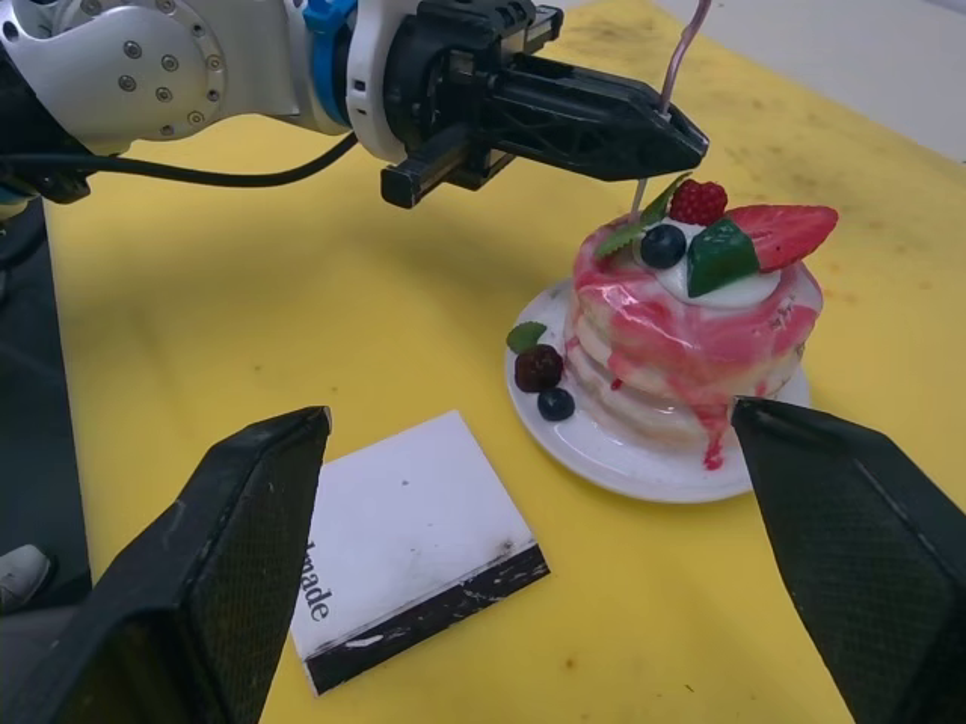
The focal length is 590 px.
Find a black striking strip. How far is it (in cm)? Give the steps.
Location: (387, 640)
Opposite edges: (311, 677), (544, 559)
Span in the image = sqrt((544 - 311)^2 + (677 - 559)^2) = 261 px
Physical span ≈ 8.1 cm
Distance from the camera = focal length * physical span / span in the image = 590 * 8.1 / 261 = 18.3 cm
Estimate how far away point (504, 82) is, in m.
0.192
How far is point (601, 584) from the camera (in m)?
0.197
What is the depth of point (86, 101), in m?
0.202
